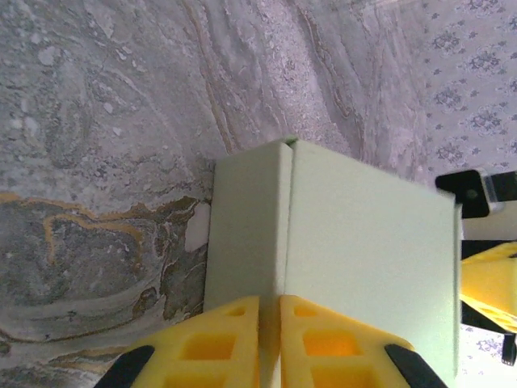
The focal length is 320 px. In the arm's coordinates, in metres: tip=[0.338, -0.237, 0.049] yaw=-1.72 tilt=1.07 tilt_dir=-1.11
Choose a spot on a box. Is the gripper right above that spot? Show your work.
Box: at (313, 224)
Where the gripper would land: (183, 297)
Gap right in the image ≈ 0.017 m
Gap up in the image ≈ 0.026 m
Image right, in the arm's axes = (cos(yaw), sin(yaw)) = (cos(-1.72), sin(-1.72)) = (-0.149, -0.989)
Image up, in the arm's axes = (-sin(yaw), cos(yaw)) = (0.989, -0.149)
Move = gap right × image right + gap up × image up = 0.017 × (-0.149, -0.989) + 0.026 × (0.989, -0.149) = (0.023, -0.021) m
Goal = tip + move = (0.338, -0.237) + (0.023, -0.021) = (0.361, -0.258) m
Distance to move = √(0.023² + (-0.021)²) = 0.031 m
Lined up (within 0.02 m)? 0.031 ≥ 0.02, so no
